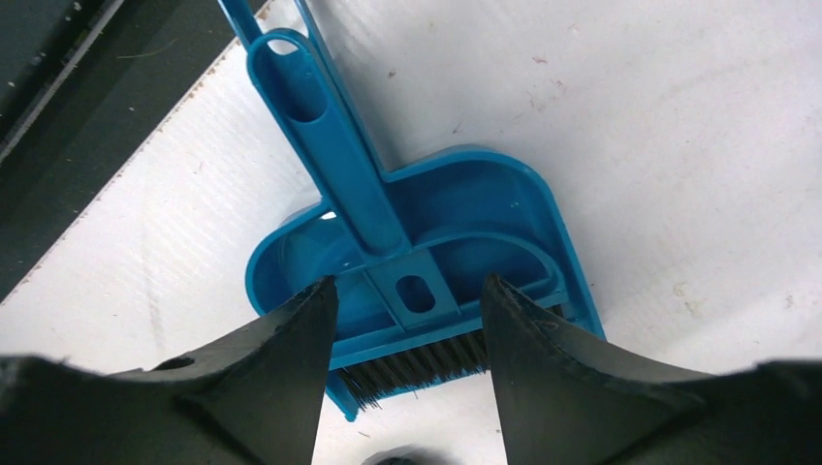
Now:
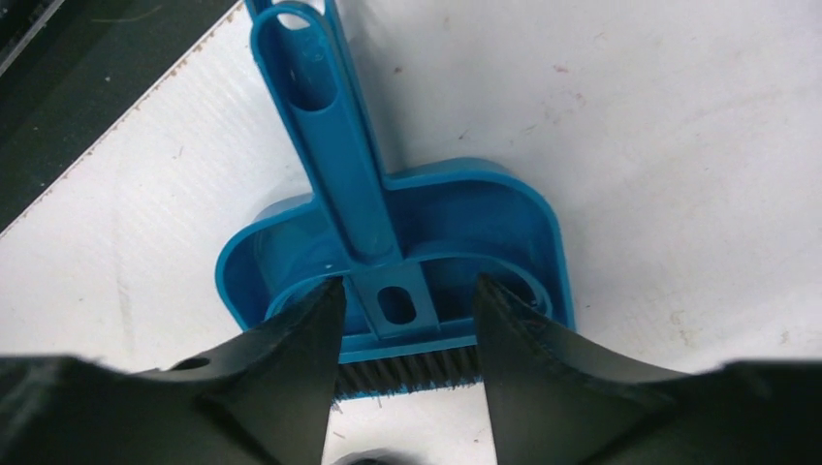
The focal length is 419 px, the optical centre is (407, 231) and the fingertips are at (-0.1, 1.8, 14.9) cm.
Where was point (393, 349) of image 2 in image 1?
[419, 338]
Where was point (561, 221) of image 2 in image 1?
[558, 199]
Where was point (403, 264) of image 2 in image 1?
[413, 252]
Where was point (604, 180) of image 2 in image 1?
[593, 159]
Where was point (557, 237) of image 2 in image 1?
[554, 213]
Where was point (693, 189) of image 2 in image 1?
[678, 161]
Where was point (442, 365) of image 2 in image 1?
[469, 349]
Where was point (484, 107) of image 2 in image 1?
[473, 100]
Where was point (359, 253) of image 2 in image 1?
[370, 247]
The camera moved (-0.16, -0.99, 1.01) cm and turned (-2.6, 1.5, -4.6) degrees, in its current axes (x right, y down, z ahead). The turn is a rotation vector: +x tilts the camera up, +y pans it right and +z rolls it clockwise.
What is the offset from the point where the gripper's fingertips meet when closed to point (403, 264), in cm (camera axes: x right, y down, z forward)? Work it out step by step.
Match in image 1: (413, 252)
Lens distortion: small
Corrected for the turn = (413, 252) rotated by (2.6, -1.5, 4.6) degrees = (401, 233)
Disparity in y = 233 - 264 = -31 px
Pixels from centre = 233 - 231 = 2 px
Depth = (focal length · move down - pixels from centre · move ahead) / disparity = (419 · (-0.99) - 2 · 1.01) / (-31) = (-414.81 - 2.02) / (-31) = -416.83 / (-31) = 13.4 cm
Right of the camera = (x - centre x) · depth / focal length = (403 - 407) · 13.4 / 419 = -0.1 cm
Down from the camera = (y - centre y) · depth / focal length = (264 - 231) · 13.4 / 419 = 1.1 cm
Offset = (right, down, depth) - fingertips = (-0.1, 1.1, 13.4) - (-0.1, 1.8, 14.9) = (0.0, -0.7, -1.5) cm
Is that point where the fingertips would close? maybe
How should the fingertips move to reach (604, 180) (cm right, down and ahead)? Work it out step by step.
Match in image 1: (593, 159)
Lens distortion: small
Corrected for the turn = (593, 159) rotated by (2.6, -1.5, 4.6) degrees = (587, 155)
Disparity in y = 155 - 180 = -25 px
Pixels from centre = 155 - 231 = -76 px
Depth = (focal length · move down - pixels from centre · move ahead) / disparity = (419 · (-0.99) - (-76) · 1.01) / (-25) = (-414.81 - (-76.76)) / (-25) = -338.05 / (-25) = 13.5 cm
Right of the camera = (x - centre x) · depth / focal length = (604 - 407) · 13.5 / 419 = 6.3 cm
Down from the camera = (y - centre y) · depth / focal length = (180 - 231) · 13.5 / 419 = -1.6 cm
Offset = (right, down, depth) - fingertips = (6.3, -1.6, 13.5) - (-0.1, 1.8, 14.9) = (6.4, -3.4, -1.4) cm
Is that point where the fingertips would close? no
